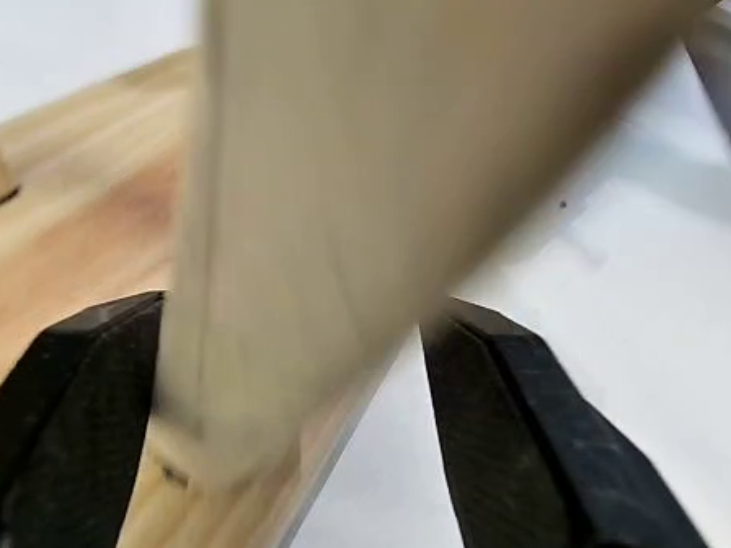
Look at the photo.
What depth does the camera see the surface at x=22, y=292 at?
Options: 127 mm | 223 mm
Answer: 127 mm
What depth does the camera see the surface at x=542, y=398 at?
Options: 27 mm | 42 mm | 65 mm
Answer: 65 mm
What depth does the camera see the surface at x=444, y=375 at?
Options: 81 mm | 162 mm | 322 mm
Answer: 81 mm
